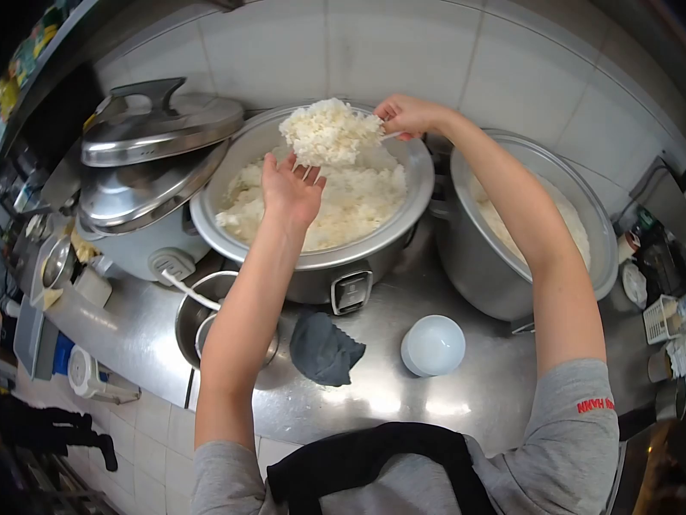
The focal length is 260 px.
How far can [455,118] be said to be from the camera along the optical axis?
0.853 feet

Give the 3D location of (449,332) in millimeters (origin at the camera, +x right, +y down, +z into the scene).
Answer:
(188, 133, 427)

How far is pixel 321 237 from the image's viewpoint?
1.221ft

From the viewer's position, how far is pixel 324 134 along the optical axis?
11.19 inches

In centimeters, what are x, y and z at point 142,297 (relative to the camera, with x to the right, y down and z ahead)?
(-56.7, 10.5, 57.6)

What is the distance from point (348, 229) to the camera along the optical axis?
373 millimetres

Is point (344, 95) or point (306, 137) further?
point (344, 95)

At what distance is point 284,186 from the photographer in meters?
0.291

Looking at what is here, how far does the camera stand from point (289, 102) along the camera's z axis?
1.863ft

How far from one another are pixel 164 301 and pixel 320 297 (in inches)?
16.77

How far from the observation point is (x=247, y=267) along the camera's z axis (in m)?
0.272

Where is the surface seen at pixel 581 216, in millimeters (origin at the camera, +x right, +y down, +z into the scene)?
(577, -109, 439)

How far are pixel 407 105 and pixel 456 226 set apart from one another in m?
0.245

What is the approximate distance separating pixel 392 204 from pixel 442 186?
107 millimetres

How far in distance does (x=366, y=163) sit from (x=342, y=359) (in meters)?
0.411

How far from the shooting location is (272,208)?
0.274 metres

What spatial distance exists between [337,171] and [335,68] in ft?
0.787

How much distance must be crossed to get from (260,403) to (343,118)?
51.8 centimetres

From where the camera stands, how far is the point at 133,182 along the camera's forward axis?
407 millimetres
